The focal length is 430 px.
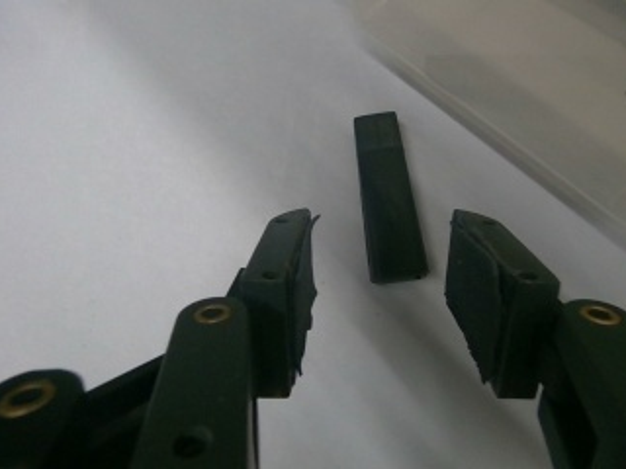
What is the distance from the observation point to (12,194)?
0.577 ft

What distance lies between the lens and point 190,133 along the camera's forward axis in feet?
0.562

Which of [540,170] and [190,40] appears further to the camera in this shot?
[190,40]

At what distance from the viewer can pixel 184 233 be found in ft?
0.514

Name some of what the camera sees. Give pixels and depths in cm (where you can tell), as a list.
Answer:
- small black bar (388, 196): 13.9 cm
- clear plastic drawer (597, 108)

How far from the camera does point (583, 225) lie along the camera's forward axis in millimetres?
132

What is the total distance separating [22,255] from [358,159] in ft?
0.424

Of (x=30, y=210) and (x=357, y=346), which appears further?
(x=30, y=210)

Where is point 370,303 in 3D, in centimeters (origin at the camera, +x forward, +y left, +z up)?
(13.6, -1.9, -2.2)

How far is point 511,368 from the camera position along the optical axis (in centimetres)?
7.5

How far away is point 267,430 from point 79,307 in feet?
0.260

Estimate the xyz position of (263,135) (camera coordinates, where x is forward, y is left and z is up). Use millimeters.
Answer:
(165, 19, 38)

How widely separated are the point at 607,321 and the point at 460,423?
0.226 feet

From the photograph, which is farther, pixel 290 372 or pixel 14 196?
pixel 14 196

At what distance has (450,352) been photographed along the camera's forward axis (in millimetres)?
127

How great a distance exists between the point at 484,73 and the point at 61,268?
0.173 m

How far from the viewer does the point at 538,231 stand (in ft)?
0.439

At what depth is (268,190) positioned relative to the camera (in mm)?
157
